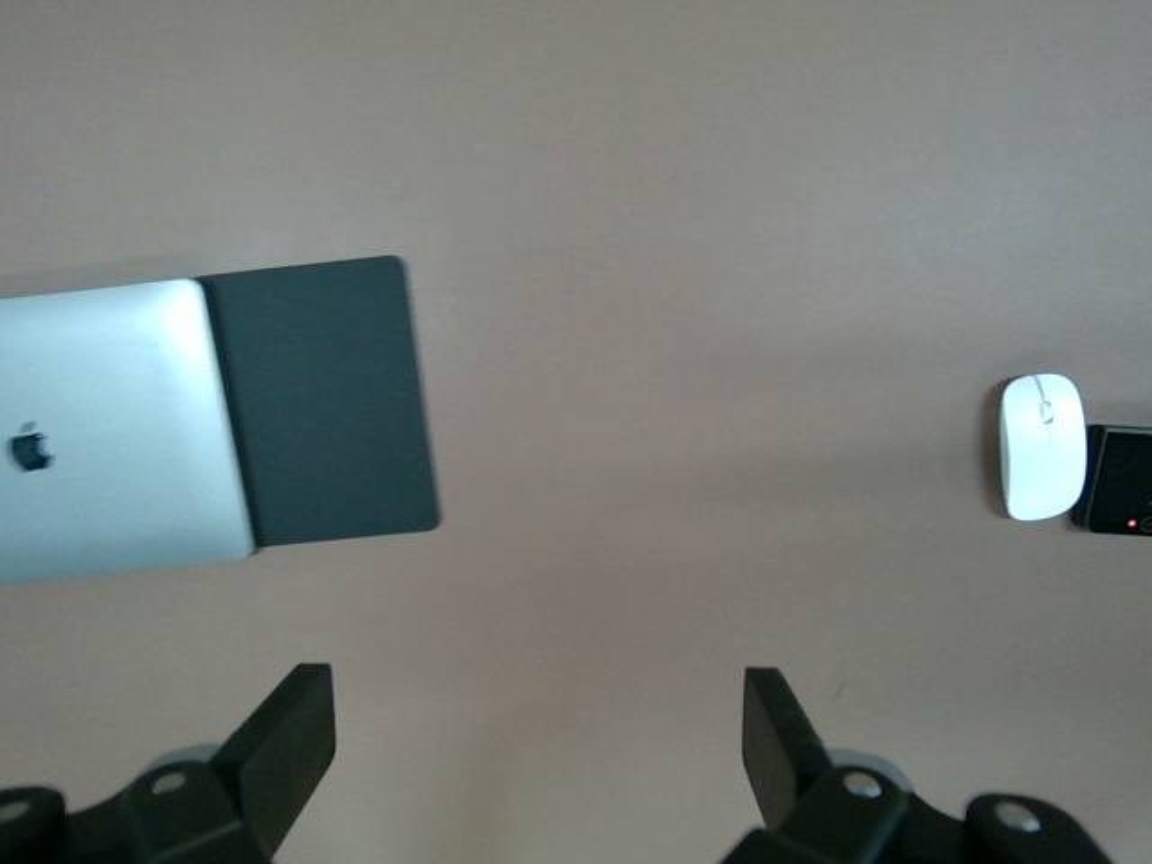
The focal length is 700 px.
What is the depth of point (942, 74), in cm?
48.4
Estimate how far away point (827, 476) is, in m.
0.537
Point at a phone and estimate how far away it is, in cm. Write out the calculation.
Position in the image: (1120, 479)
Opposite edges: (1111, 425), (1111, 533)
Span in the image = 533 - 425 = 108 px
Physical span ≈ 8.5 cm
Distance = focal length · physical span / span in the image = 700 · 8.5 / 108 = 55.1 cm
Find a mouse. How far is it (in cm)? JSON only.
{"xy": [1039, 447], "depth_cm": 51.1}
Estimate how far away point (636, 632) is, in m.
0.558
